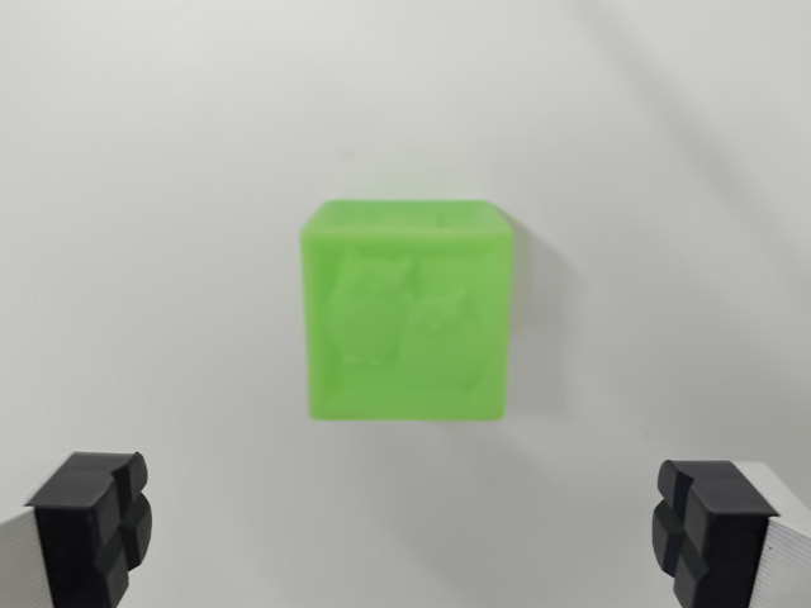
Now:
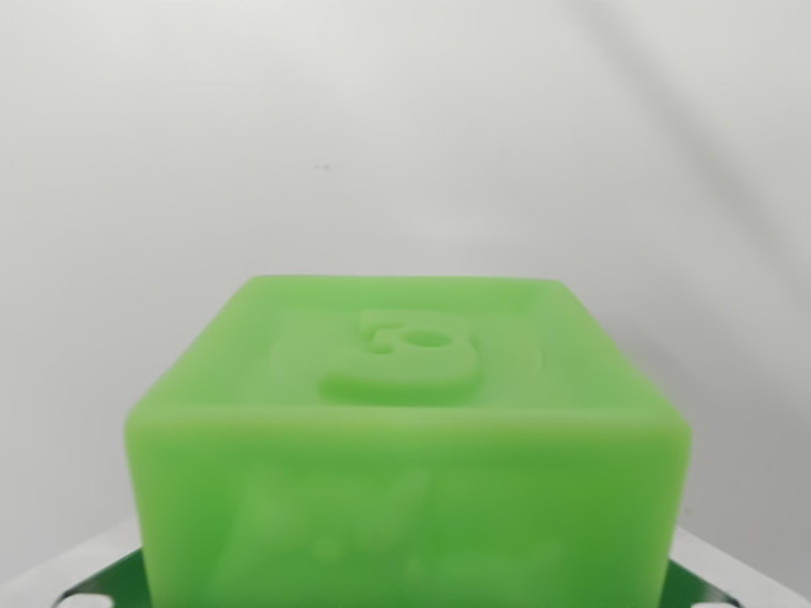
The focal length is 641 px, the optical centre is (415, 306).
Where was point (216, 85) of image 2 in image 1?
[263, 87]
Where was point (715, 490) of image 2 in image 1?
[666, 415]
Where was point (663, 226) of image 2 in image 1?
[619, 197]
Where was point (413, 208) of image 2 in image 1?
[419, 184]
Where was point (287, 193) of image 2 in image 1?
[318, 172]
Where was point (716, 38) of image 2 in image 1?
[657, 47]
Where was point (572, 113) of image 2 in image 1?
[544, 107]
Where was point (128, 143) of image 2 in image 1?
[193, 134]
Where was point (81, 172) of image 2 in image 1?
[155, 157]
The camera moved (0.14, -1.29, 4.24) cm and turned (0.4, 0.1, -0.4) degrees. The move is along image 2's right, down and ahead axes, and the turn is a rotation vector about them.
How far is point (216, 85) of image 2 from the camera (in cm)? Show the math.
Same point in image 1: (263, 87)
Lens distortion: small
With the camera's turn undone = (263, 87) rotated by (-0.4, -0.1, 0.4) degrees = (264, 91)
Shift in x = 264 - 216 = 48 px
Pixels from centre = 264 - 415 = -151 px
Depth = (focal length × move right - pixels from centre × move ahead) / shift = (641 × 0.14 - (-151) × 4.24) / 48 = (89.74 - (-640.24)) / 48 = 729.98 / 48 = 15.2 cm
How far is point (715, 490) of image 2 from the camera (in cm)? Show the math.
Same point in image 1: (666, 415)
Lens distortion: small
With the camera's turn undone = (666, 415) rotated by (-0.4, -0.1, 0.4) degrees = (664, 421)
Shift in y = 421 - 490 = -69 px
Pixels from centre = 421 - 306 = 115 px
Depth = (focal length × move down - pixels from centre × move ahead) / shift = (641 × (-1.29) - 115 × 4.24) / (-69) = (-826.89 - 487.6) / (-69) = -1314.49 / (-69) = 19.1 cm
